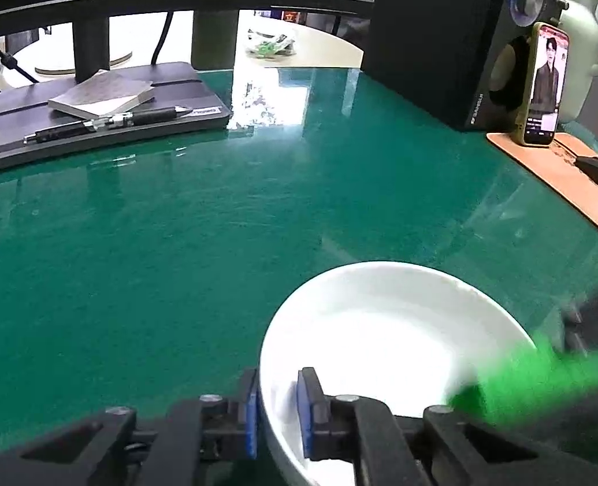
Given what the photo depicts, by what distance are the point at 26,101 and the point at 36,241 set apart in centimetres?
22.2

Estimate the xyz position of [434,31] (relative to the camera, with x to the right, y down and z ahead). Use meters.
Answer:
(0.163, -0.257, 0.458)

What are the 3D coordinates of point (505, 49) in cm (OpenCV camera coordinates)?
(24.1, -23.0, 42.7)

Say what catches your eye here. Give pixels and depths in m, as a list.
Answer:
- green desk (101, 270): 0.222 m
- white bowl (390, 334): 0.174 m

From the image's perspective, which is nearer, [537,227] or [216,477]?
[216,477]

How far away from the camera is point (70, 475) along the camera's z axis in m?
0.058

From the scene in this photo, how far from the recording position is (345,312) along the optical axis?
171 mm

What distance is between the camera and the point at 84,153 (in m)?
0.315

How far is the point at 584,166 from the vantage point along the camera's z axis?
1.517ft

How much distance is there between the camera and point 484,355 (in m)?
0.162

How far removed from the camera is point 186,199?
284mm

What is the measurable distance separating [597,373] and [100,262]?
24.0cm

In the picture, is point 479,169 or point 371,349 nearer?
point 371,349

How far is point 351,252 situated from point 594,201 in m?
0.338

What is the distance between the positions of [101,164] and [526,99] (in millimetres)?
462

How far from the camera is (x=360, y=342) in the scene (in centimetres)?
17.0

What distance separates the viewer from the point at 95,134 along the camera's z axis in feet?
1.038

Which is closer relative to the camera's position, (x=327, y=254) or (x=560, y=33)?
(x=327, y=254)
